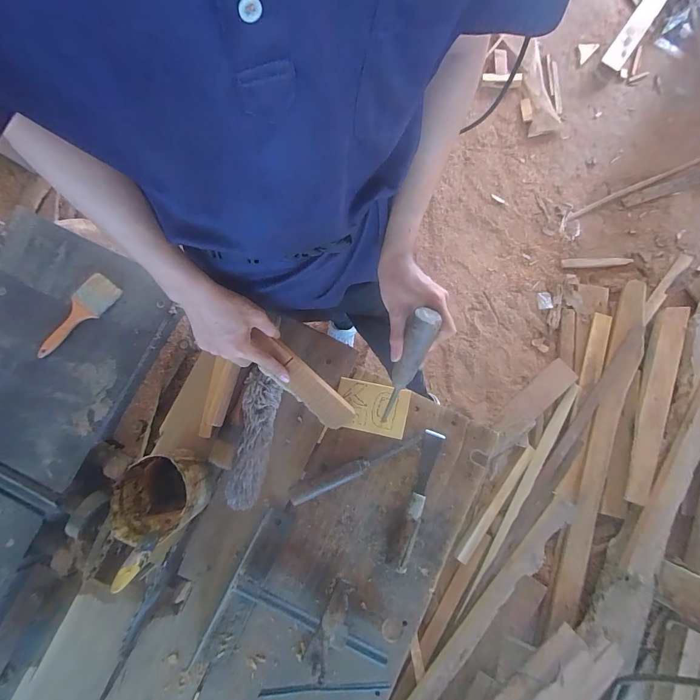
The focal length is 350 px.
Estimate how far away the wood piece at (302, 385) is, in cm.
55.9
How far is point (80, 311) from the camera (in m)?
0.688
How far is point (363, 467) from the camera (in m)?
0.595
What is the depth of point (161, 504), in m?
0.499
